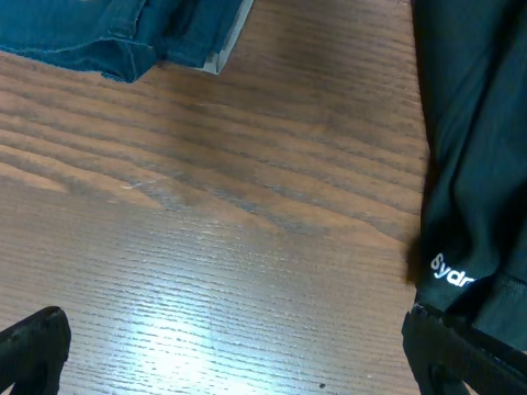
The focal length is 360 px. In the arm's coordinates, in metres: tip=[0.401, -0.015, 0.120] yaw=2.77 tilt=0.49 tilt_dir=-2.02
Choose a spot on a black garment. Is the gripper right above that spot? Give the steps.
Black garment: pixel (502, 47)
Spot straight below the gripper: (227, 257)
Offset right in the picture ~ 0.159 m
Offset up in the picture ~ 0.127 m
Picture right, in the arm's axes = (cos(yaw), sin(yaw)) = (cos(2.77), sin(2.77)) = (-0.932, 0.363)
Picture up, in the arm's axes = (-sin(yaw), cos(yaw)) = (-0.363, -0.932)
Move = offset right * picture right + offset up * picture up = 0.159 * (-0.932, 0.363) + 0.127 * (-0.363, -0.932) = (-0.194, -0.061) m
Goal = tip + move = (0.401, -0.015) + (-0.194, -0.061) = (0.207, -0.076) m
Length of the move = sqrt((-0.194)**2 + (-0.061)**2) = 0.203 m
Lined up (within 0.02 m)? 0.203 >= 0.02, so no
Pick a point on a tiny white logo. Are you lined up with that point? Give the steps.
Tiny white logo: pixel (456, 278)
Spot straight below the gripper: (227, 257)
Offset right in the picture ~ 0.124 m
Offset up in the picture ~ -0.005 m
Picture right, in the arm's axes = (cos(yaw), sin(yaw)) = (cos(2.77), sin(2.77)) = (-0.932, 0.363)
Picture up, in the arm's axes = (-sin(yaw), cos(yaw)) = (-0.363, -0.932)
Move = offset right * picture right + offset up * picture up = 0.124 * (-0.932, 0.363) + (-0.005) * (-0.363, -0.932) = (-0.114, 0.050) m
Goal = tip + move = (0.401, -0.015) + (-0.114, 0.050) = (0.287, 0.035) m
Length of the move = sqrt((-0.114)**2 + 0.050**2) = 0.124 m
Lined up (within 0.02 m)? 0.124 >= 0.02, so no
